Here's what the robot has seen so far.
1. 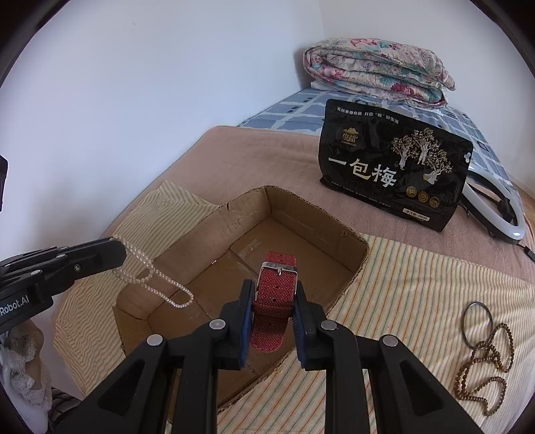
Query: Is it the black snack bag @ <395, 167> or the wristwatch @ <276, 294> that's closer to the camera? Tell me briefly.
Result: Going with the wristwatch.
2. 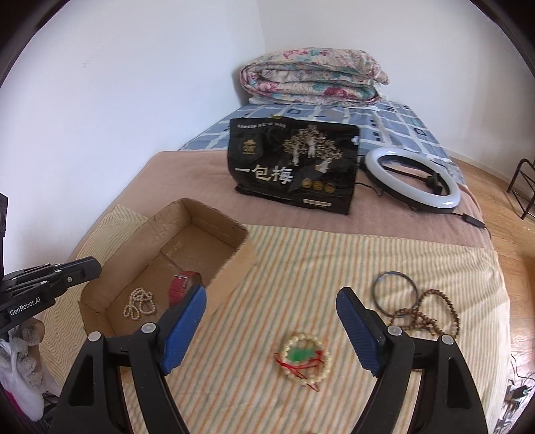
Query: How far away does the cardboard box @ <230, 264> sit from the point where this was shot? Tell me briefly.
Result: About 23.1 centimetres.
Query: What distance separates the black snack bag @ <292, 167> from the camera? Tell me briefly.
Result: Approximately 33.6 centimetres.
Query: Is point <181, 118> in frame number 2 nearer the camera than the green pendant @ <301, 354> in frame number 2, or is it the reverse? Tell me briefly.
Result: That would be the green pendant @ <301, 354> in frame number 2.
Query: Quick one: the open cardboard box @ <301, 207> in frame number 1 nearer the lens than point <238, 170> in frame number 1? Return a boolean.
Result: True
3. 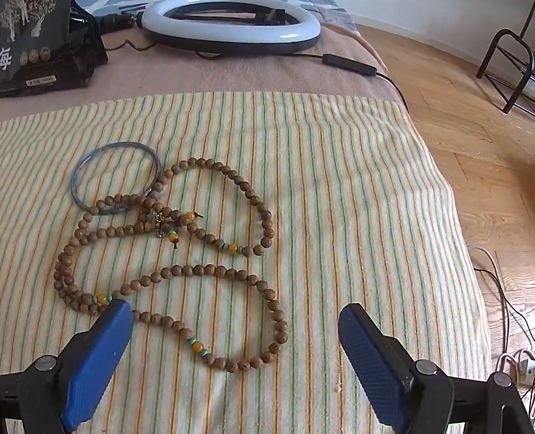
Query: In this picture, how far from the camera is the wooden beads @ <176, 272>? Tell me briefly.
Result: Close to 16.4 centimetres.
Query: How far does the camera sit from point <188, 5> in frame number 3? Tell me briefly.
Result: 39.1 centimetres, roughly.
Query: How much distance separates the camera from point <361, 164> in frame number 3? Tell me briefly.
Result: Somewhere near 23.4 centimetres.
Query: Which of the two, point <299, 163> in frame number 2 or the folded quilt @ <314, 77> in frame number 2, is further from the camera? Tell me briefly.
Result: The folded quilt @ <314, 77> in frame number 2 is farther.
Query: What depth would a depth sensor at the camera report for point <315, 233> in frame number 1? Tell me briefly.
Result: It's 25.3 centimetres away.
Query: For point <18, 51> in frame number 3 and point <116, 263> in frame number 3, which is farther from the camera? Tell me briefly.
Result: Point <18, 51> in frame number 3 is farther.
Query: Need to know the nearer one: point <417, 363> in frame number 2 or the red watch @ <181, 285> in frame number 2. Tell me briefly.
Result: Closer: point <417, 363> in frame number 2
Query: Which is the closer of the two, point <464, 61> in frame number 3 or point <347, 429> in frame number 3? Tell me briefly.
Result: That would be point <347, 429> in frame number 3.
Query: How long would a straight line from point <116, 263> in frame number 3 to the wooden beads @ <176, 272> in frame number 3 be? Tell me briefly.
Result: About 4.0 centimetres apart.
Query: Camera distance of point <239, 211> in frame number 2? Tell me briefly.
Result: Somewhere near 37.9 centimetres.
